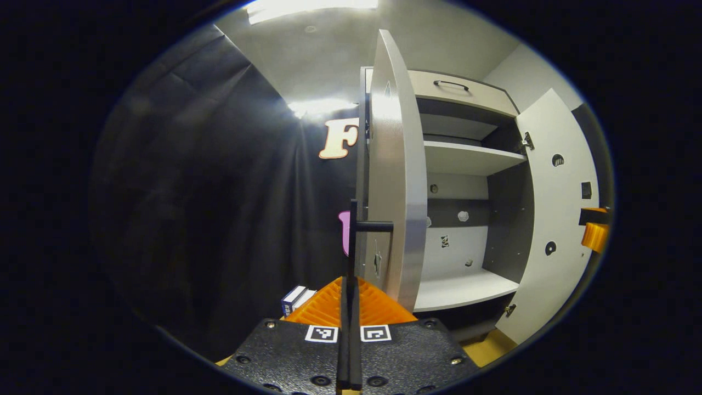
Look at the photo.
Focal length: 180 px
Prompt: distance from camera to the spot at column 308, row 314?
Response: The camera is 7.8 centimetres from the spot at column 308, row 314.

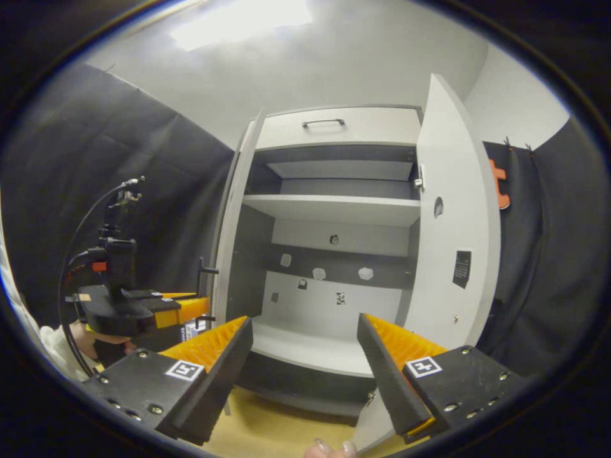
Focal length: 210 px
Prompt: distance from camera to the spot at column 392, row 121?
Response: The camera is 40.1 centimetres from the spot at column 392, row 121.

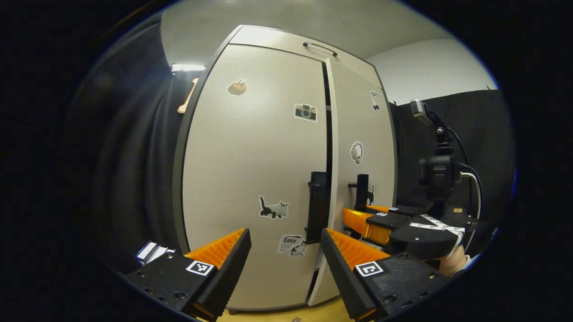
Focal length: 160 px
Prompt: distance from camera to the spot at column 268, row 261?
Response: The camera is 23.1 centimetres from the spot at column 268, row 261.

